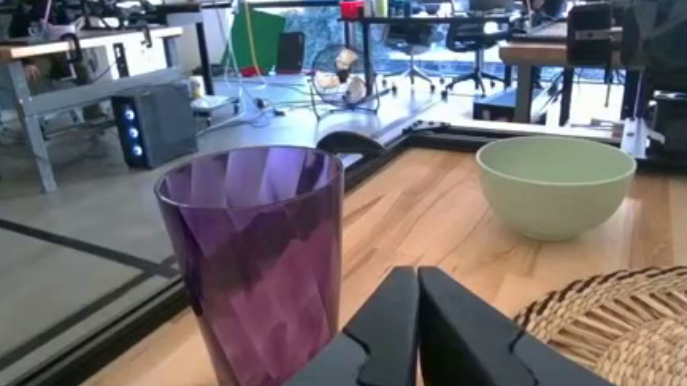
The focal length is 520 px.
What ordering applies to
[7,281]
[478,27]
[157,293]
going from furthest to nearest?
1. [478,27]
2. [7,281]
3. [157,293]

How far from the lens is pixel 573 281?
1.373 ft

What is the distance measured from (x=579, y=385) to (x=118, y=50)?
4.35 m

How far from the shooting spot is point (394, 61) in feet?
16.74

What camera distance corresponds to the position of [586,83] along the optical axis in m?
3.19

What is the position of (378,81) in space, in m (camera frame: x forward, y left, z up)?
(5.171, -0.356, 1.112)

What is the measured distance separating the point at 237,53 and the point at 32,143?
2611 mm

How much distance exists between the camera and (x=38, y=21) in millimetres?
3332

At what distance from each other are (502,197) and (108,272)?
88.69 inches

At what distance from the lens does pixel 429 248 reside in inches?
19.74

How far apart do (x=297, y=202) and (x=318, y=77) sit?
5.04 meters

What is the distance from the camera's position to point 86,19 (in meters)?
3.64

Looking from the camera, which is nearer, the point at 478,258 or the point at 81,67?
the point at 478,258

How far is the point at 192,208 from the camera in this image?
0.24 meters

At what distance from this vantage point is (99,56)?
12.966ft

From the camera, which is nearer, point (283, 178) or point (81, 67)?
point (283, 178)

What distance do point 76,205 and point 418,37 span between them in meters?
3.27

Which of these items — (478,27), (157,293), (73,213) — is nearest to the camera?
(157,293)

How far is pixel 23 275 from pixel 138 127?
148.2cm

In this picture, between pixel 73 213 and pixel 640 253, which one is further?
pixel 73 213

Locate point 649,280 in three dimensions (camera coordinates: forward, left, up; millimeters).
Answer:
(414, -257, -73)

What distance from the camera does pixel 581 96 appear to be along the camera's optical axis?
3.19m

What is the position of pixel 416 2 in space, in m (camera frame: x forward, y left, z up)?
(4.745, -0.678, 1.758)
